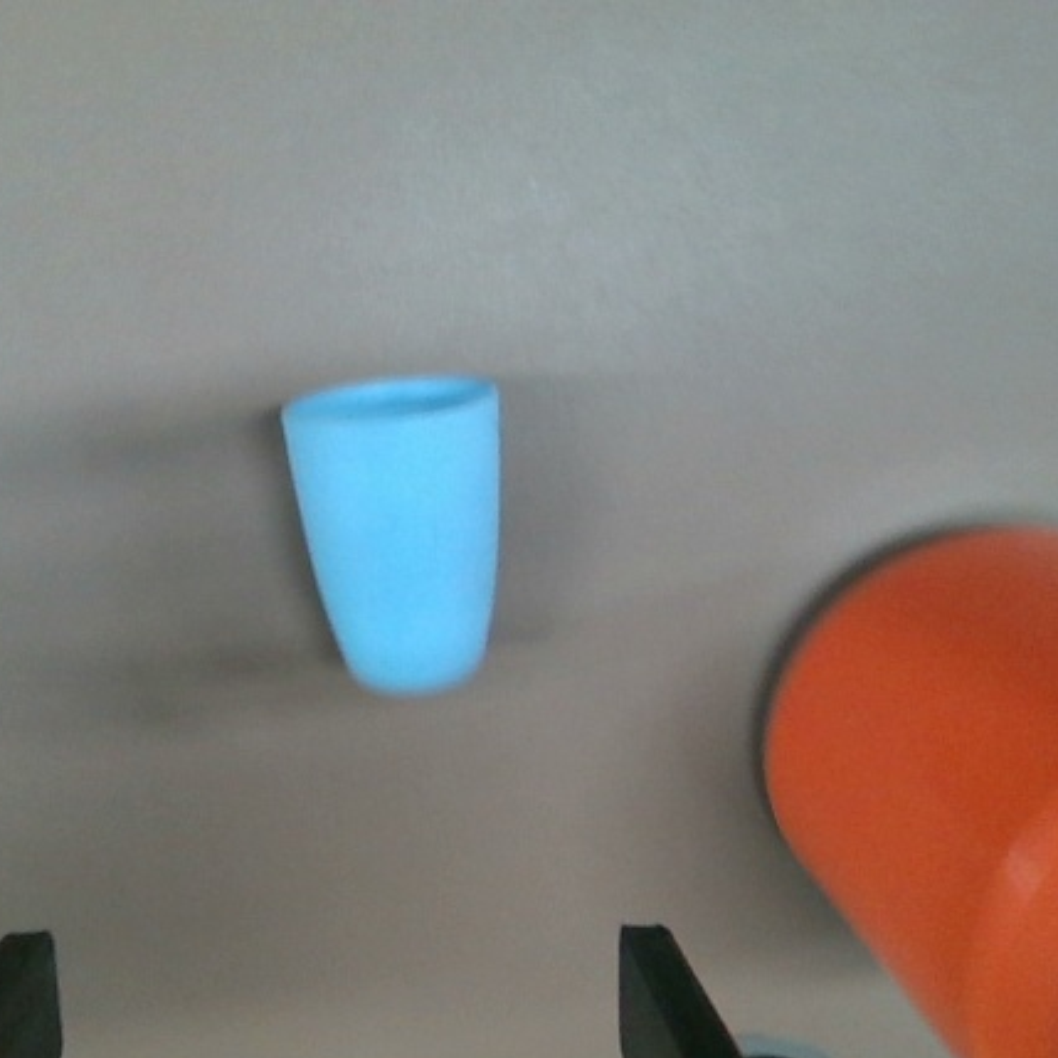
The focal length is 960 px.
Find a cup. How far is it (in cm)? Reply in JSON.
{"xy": [398, 531], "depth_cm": 32.9}
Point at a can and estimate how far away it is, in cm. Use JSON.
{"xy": [977, 778], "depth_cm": 26.8}
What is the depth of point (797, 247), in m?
0.357
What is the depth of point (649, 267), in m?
0.359
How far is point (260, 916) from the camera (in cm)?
43.6
